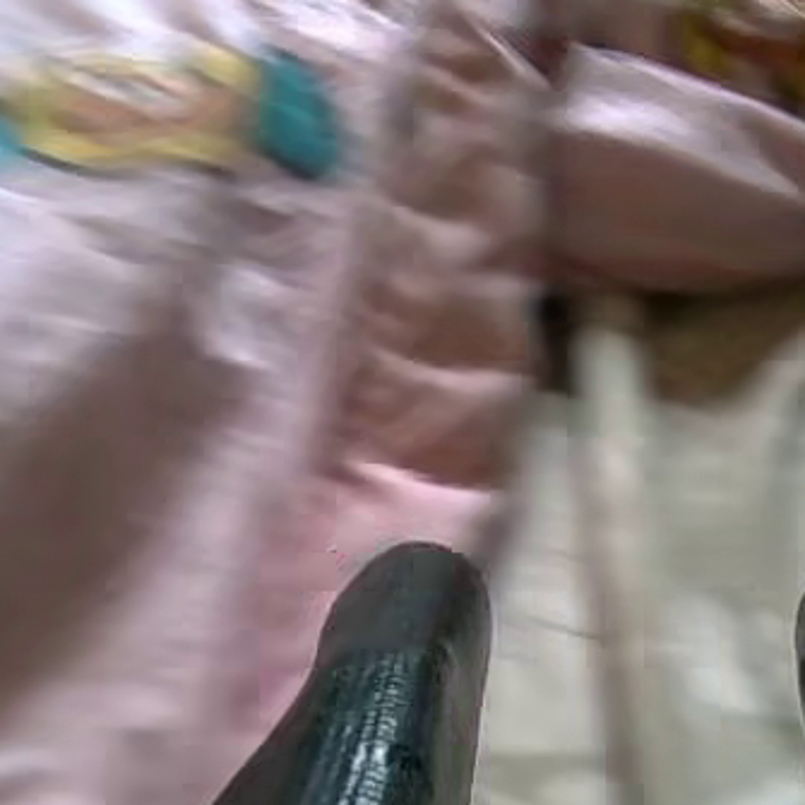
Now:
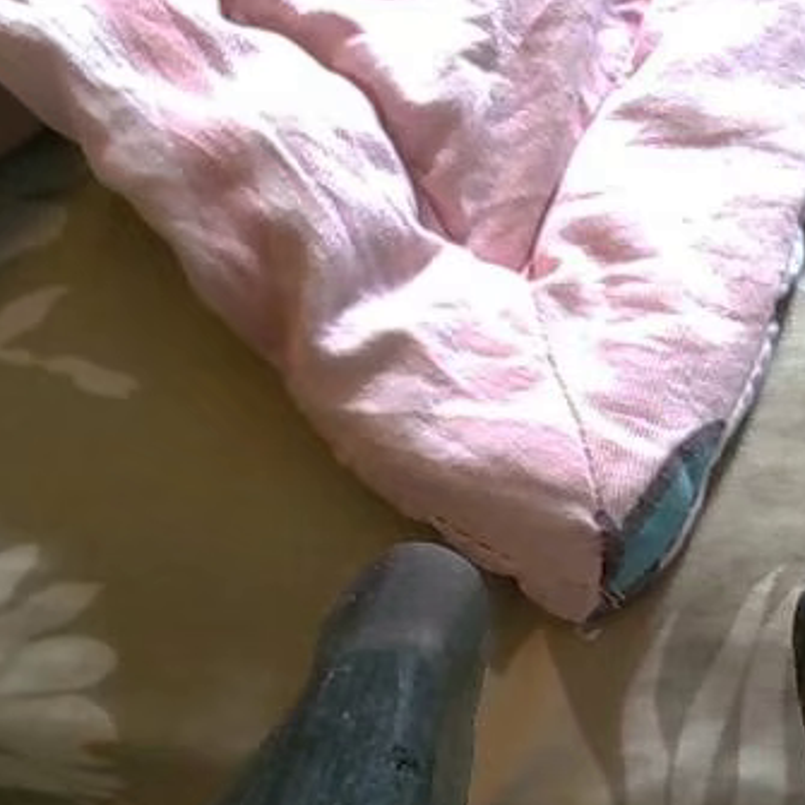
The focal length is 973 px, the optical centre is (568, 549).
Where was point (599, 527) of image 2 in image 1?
out of view
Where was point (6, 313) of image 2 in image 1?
out of view
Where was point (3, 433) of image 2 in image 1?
out of view
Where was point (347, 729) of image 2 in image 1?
on the gripper
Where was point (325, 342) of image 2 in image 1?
out of view
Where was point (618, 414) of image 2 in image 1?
out of view
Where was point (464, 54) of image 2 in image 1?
out of view
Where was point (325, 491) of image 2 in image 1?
out of view
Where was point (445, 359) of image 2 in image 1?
out of view
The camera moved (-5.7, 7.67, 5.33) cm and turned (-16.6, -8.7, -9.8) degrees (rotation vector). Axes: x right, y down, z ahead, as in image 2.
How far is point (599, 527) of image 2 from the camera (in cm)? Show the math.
Same point in image 1: out of view, so can't triangulate
Depth by eye ≈ 16.8 cm
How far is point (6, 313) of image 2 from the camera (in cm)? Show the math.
Same point in image 1: out of view, so can't triangulate
Depth by eye ≈ 19.5 cm
